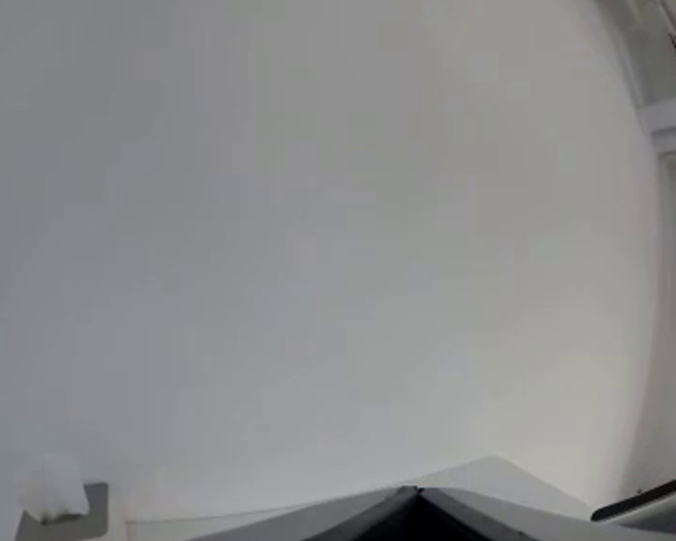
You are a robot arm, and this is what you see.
Please compute the straight-line distance between the surface at (608, 132) and the surface at (560, 265).
23.6 inches
Estimate the camera's range to the surface at (183, 311).
13.1 inches
For this image, determine the depth of the surface at (210, 513).
12.0 inches
At what distance from the camera does the surface at (416, 387) appear?
15.9 inches
Now find how far the surface at (416, 387) is from the surface at (299, 380).
7.1 inches
distance from camera to the surface at (608, 132)?
26.4 inches
What is the depth value of the surface at (299, 380)?
14.2 inches
Quick sanity check: the surface at (328, 389) more than 22 inches out from the camera?
No
